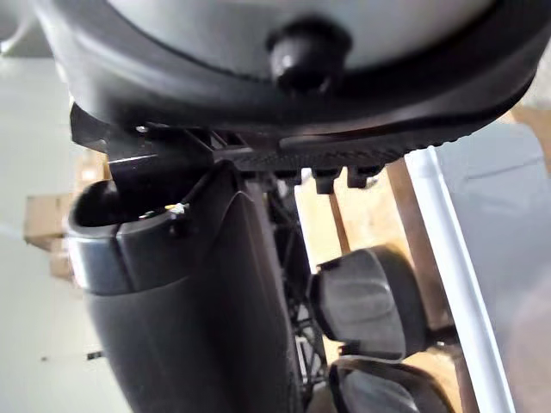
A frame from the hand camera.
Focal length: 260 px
Give me the range from the camera to the spot at pixel (489, 114).
Answer: 6.5 centimetres
how much deeper in the frame is the spot at pixel (448, 292) than the spot at pixel (282, 136)
Answer: 18.8 centimetres
Range to the spot at pixel (182, 192)?
Answer: 6.7 centimetres
please estimate depth for the spot at pixel (107, 108)
Answer: 6.1 centimetres
